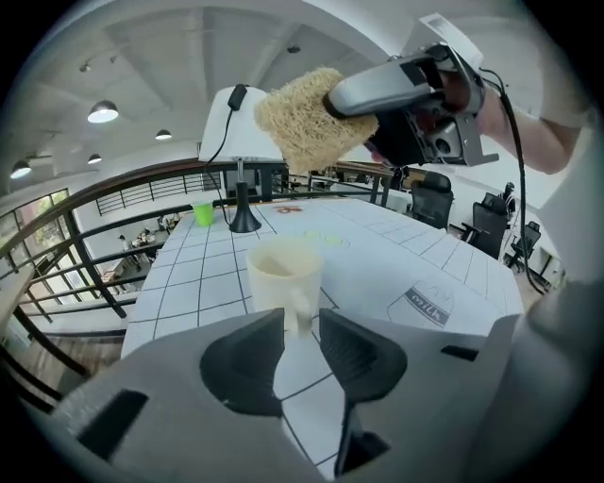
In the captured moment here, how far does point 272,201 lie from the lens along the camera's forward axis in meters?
0.792

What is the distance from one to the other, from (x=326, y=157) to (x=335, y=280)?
0.203m

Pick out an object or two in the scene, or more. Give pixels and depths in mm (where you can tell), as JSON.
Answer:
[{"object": "cup", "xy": [281, 269]}, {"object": "sponge", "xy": [307, 122], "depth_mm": 79}]

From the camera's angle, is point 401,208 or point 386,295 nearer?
point 386,295

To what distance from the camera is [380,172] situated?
119.9cm

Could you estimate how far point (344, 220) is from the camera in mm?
518

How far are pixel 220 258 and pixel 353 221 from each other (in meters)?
0.452

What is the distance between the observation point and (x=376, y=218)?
0.571 meters

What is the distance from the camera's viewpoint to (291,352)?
0.136m

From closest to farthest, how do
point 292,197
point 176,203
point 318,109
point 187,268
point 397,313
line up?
point 318,109, point 397,313, point 187,268, point 292,197, point 176,203

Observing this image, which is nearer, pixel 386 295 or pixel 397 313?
pixel 397 313

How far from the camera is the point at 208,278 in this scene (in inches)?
8.66

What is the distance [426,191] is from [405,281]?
140.2 cm

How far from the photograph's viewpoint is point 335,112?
77 millimetres

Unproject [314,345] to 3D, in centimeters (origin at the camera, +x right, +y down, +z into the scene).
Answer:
(1.4, 12.4, 14.3)

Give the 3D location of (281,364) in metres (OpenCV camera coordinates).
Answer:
(-0.023, 0.135, 0.124)

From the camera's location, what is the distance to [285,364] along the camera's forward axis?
0.124 m

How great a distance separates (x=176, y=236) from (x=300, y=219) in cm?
40.7
